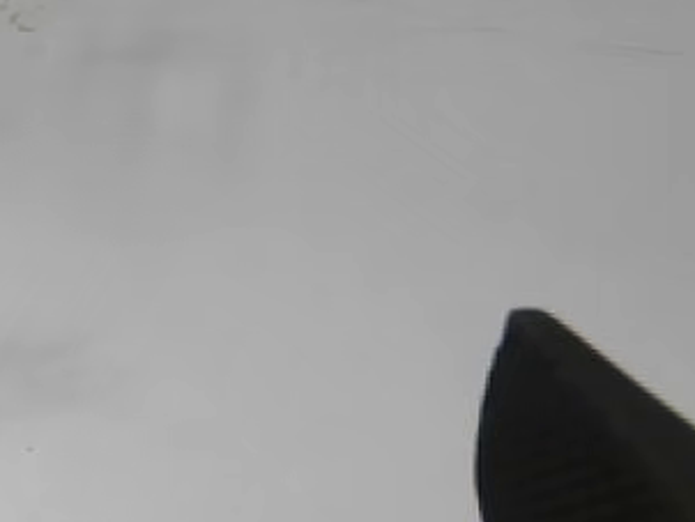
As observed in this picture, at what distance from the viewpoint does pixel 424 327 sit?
0.389 metres

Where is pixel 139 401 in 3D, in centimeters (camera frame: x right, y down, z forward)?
(-6.7, 4.5, 36.0)

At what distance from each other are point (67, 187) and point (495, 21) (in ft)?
0.641

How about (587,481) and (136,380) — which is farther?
(136,380)

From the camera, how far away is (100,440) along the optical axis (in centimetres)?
35.1

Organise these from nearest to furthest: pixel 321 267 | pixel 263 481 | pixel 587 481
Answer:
pixel 587 481
pixel 263 481
pixel 321 267

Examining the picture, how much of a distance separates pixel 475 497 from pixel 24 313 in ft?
0.513

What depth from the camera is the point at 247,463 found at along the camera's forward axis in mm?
353

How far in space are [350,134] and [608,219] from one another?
0.323ft

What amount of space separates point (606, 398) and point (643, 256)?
1.066 feet

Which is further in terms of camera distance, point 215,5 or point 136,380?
point 215,5

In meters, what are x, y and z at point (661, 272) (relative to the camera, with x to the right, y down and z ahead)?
(0.108, 0.003, 0.414)

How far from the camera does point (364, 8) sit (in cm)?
47.8

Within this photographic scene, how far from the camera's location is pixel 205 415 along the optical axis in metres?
0.361

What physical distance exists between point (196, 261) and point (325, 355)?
57 millimetres

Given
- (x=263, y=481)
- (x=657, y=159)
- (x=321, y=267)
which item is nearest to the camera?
(x=263, y=481)

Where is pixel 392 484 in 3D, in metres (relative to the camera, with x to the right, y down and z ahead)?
(0.013, 0.068, 0.356)

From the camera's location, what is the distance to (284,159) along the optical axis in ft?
1.393

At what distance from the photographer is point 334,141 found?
43.2cm

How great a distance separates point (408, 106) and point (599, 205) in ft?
0.264

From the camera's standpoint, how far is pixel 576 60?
0.472 meters

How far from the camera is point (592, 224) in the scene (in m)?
0.423
